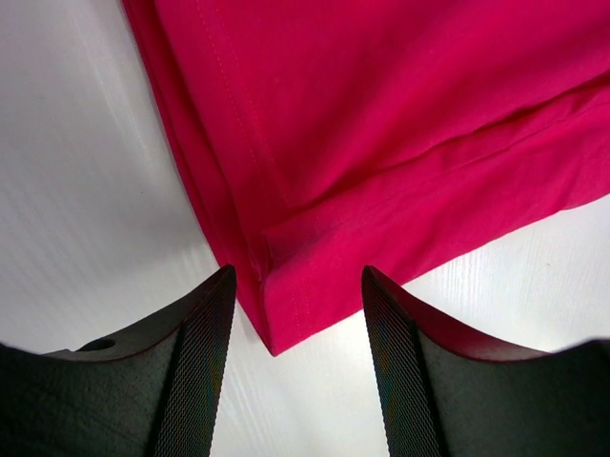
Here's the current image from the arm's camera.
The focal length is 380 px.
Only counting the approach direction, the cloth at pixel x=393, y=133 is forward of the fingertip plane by 6.6 cm.
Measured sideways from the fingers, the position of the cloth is 4.5 cm right.
